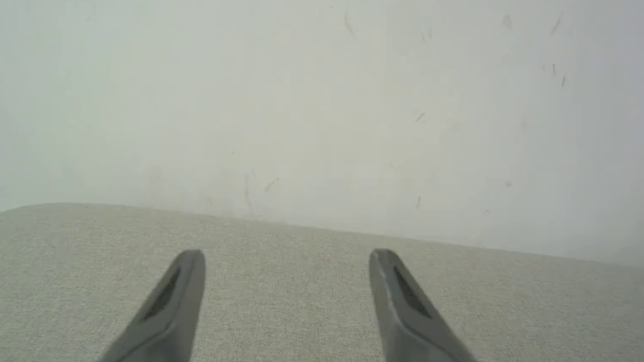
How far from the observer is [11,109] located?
62.1 centimetres

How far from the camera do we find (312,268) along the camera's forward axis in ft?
1.26

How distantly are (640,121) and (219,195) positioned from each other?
0.63 m

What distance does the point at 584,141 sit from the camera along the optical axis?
2.046ft

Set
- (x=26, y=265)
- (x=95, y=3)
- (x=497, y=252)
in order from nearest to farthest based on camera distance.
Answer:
(x=26, y=265), (x=497, y=252), (x=95, y=3)

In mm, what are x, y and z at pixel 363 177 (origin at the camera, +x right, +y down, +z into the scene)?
(64, -5, 646)

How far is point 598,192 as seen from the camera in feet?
2.12

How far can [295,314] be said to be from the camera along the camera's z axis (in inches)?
12.21

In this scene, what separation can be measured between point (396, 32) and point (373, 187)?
219 millimetres

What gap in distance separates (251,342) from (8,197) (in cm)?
62.2

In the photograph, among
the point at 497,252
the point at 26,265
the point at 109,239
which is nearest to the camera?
the point at 26,265

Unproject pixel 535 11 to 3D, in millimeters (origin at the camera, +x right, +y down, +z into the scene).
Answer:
(277, -219, 572)

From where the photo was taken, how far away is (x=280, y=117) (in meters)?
0.62

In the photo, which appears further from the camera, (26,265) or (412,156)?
(412,156)

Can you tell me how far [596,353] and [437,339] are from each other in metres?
0.32

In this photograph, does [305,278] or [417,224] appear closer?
[305,278]

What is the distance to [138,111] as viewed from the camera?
621mm

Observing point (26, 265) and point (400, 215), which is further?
point (400, 215)

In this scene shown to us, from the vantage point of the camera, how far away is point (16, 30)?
585mm

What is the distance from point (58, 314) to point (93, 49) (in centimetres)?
43.8

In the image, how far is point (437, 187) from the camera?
0.65 meters

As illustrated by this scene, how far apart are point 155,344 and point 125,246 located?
36.1 cm

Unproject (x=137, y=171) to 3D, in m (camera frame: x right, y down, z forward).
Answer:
(-0.290, -0.016, 0.649)
